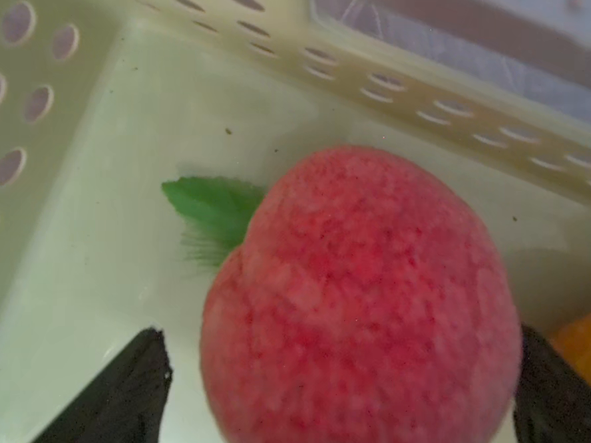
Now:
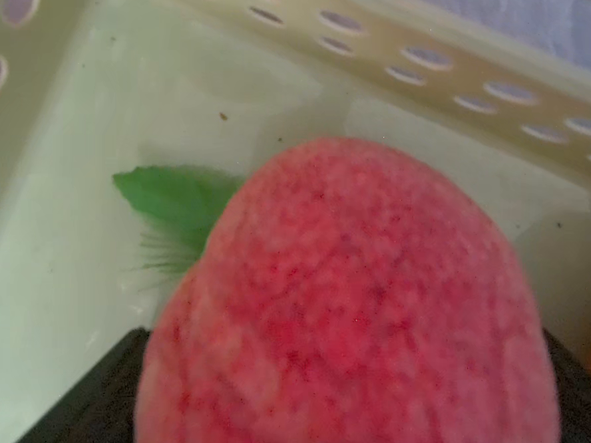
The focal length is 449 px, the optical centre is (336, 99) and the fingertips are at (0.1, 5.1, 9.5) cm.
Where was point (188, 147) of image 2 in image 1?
[220, 163]
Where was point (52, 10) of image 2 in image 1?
[88, 47]
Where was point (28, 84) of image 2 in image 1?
[69, 108]
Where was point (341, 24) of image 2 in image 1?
[320, 56]
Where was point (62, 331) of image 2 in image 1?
[104, 311]
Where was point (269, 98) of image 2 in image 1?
[269, 115]
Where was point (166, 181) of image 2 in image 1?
[205, 189]
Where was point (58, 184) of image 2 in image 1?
[89, 192]
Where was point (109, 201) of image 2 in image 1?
[153, 206]
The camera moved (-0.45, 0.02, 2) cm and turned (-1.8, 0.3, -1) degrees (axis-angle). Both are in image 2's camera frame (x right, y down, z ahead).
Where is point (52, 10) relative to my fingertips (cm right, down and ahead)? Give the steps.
Same point in image 1: (88, 47)
Lens distortion: small
With the camera's turn undone = (88, 47) rotated by (1.8, -0.3, 1) degrees = (85, 28)
Shift in x = 85 − 52 = 33 px
Pixels from centre = 85 − 336 = -251 px
Depth = (focal length × move right − pixels from centre × move ahead) ÷ shift = (449 × (-0.45) − (-251) × 2) ÷ 33 = (-202.05 − (-502)) ÷ 33 = 299.95 ÷ 33 = 9.1 cm
Right of the camera = (x − centre x) × depth ÷ focal length = (52 − 336) × 9.1 ÷ 449 = -5.8 cm
Down from the camera = (y − centre y) × depth ÷ focal length = (10 − 99) × 9.1 ÷ 449 = -1.8 cm
From the fingertips = (right, down, depth) − fingertips = (-5.8, -1.8, 9.1) − (0.1, 5.1, 9.5) = (-5.9, -6.9, -0.4) cm
Between the fingers? no
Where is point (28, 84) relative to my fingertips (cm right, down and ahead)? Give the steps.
Same point in image 1: (69, 108)
Lens distortion: small
With the camera's turn undone = (69, 108) rotated by (1.8, -0.3, 1) degrees = (66, 89)
Shift in x = 66 − 28 = 38 px
Pixels from centre = 66 − 336 = -270 px
Depth = (focal length × move right − pixels from centre × move ahead) ÷ shift = (449 × (-0.45) − (-270) × 2) ÷ 38 = (-202.05 − (-540)) ÷ 38 = 337.95 ÷ 38 = 8.9 cm
Right of the camera = (x − centre x) × depth ÷ focal length = (28 − 336) × 8.9 ÷ 449 = -6.1 cm
Down from the camera = (y − centre y) × depth ÷ focal length = (84 − 99) × 8.9 ÷ 449 = -0.3 cm
From the fingertips = (right, down, depth) − fingertips = (-6.1, -0.3, 8.9) − (0.1, 5.1, 9.5) = (-6.2, -5.4, -0.6) cm
Between the fingers? no
